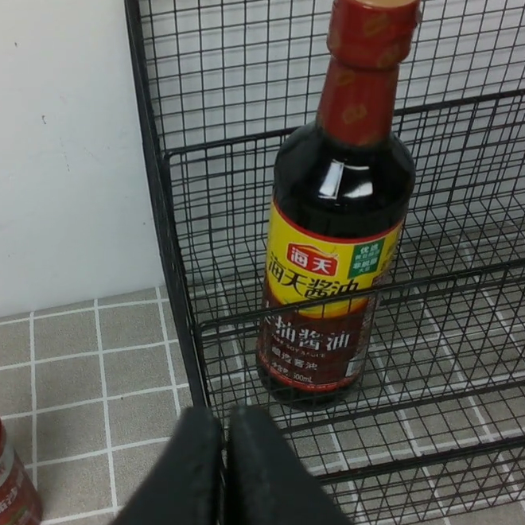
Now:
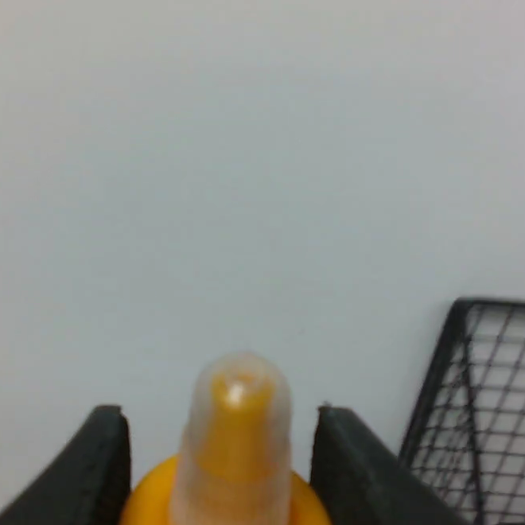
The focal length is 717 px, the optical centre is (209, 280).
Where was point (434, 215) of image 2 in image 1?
out of view
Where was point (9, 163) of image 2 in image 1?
out of view
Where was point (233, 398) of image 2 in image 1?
moved
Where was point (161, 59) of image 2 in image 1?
out of view
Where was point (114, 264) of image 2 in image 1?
out of view
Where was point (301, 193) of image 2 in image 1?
out of view
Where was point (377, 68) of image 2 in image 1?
out of view
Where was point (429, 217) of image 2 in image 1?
out of view
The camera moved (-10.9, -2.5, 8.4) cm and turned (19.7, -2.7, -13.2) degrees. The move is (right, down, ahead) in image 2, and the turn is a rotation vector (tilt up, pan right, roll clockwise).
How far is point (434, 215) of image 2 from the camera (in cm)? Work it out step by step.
Same point in image 1: out of view, so can't triangulate
Depth ≈ 30.6 cm
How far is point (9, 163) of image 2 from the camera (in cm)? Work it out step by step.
Same point in image 1: out of view, so can't triangulate
Depth ≈ 28.7 cm
